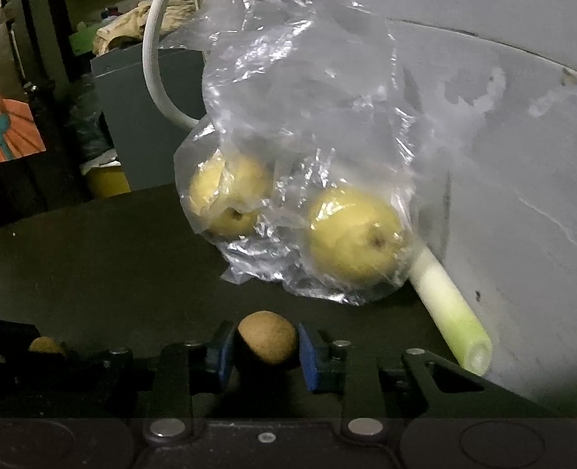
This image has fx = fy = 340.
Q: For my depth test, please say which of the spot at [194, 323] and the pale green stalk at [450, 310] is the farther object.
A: spot at [194, 323]
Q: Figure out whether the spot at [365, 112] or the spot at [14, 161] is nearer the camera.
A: spot at [365, 112]
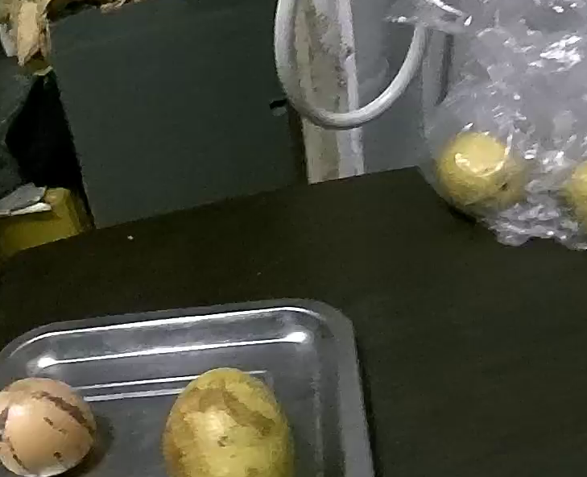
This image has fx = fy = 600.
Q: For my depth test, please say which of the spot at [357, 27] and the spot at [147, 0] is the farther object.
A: spot at [147, 0]
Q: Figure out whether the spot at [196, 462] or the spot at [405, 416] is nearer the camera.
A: spot at [196, 462]
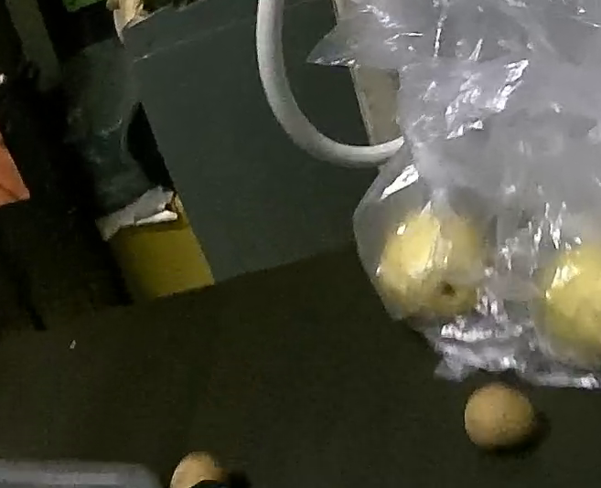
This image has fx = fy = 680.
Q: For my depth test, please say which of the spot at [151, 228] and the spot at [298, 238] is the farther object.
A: spot at [151, 228]
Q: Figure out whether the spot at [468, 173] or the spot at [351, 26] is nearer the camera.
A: spot at [468, 173]
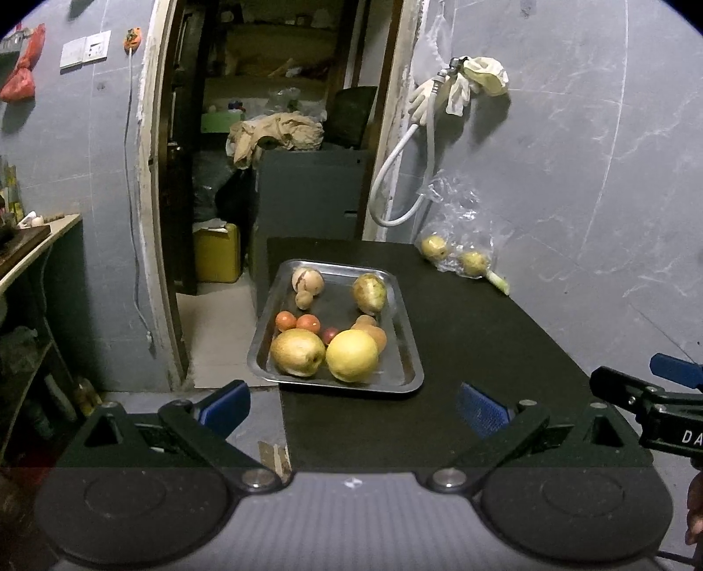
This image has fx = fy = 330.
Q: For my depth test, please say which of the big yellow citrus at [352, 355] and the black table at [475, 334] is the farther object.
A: black table
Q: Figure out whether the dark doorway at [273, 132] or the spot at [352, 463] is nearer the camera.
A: spot at [352, 463]
